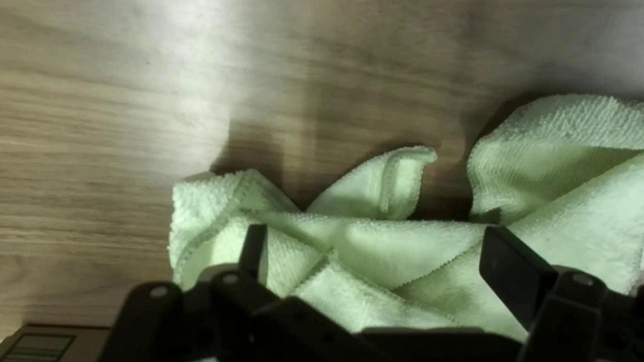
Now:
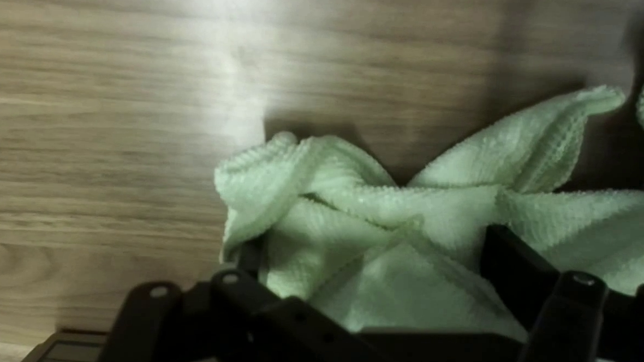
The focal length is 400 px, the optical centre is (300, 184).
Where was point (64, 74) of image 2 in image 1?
[42, 123]
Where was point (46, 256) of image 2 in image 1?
[17, 263]
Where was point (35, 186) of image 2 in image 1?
[12, 207]
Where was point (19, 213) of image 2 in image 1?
out of view
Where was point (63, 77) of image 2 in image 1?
[41, 126]
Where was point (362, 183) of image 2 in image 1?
[269, 212]
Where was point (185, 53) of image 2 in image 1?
[139, 114]
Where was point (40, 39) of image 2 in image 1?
[24, 97]
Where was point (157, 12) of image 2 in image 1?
[119, 85]
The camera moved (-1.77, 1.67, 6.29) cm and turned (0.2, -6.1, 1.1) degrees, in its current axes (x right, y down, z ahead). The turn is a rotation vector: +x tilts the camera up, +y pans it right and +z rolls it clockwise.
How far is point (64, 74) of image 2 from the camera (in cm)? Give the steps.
Same point in image 1: (42, 123)
Lens distortion: small
Without the rotation = (42, 123) rotated by (-0.2, 6.1, -1.1) degrees = (98, 132)
Shift in y = 132 - 74 = 58 px
Pixels from centre = 132 - 184 = -52 px
Depth = (focal length * move down - pixels from centre * move ahead) / shift = (400 * 1.67 - (-52) * 6.29) / 58 = (668 - (-327.08)) / 58 = 995.08 / 58 = 17.2 cm
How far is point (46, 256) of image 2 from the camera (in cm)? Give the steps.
Same point in image 1: (17, 263)
Lens distortion: small
Without the rotation = (17, 263) rotated by (-0.2, 6.1, -1.1) degrees = (78, 264)
Shift in x = 78 - 46 = 32 px
Pixels from centre = 78 - 300 = -222 px
Depth = (focal length * move right - pixels from centre * move ahead) / shift = (400 * (-1.77) - (-222) * 6.29) / 32 = (-708 - (-1396.38)) / 32 = 688.38 / 32 = 21.5 cm
